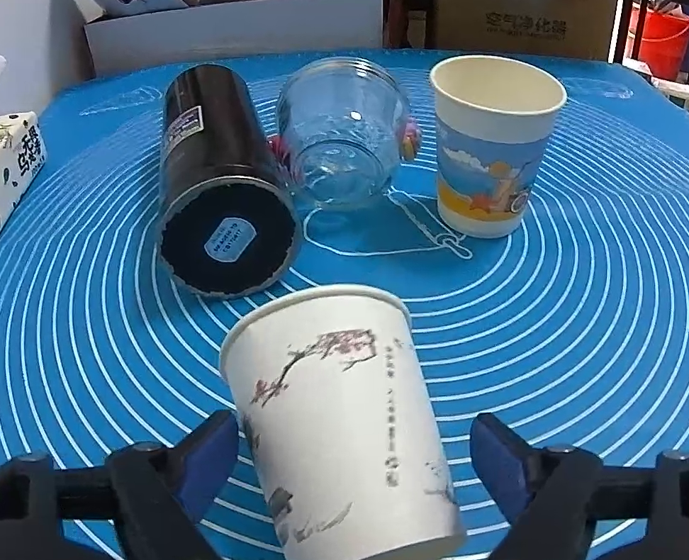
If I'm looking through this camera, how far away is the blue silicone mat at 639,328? About 23.3 cm from the camera.
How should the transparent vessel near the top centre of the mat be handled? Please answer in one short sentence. It should be grasped gently and securely, as it may be fragile.
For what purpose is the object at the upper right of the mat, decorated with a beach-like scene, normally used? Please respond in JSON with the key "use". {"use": "holding beverages for drinking"}
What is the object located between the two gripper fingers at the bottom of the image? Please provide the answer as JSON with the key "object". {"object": "white paper cup with a floral branch design"}
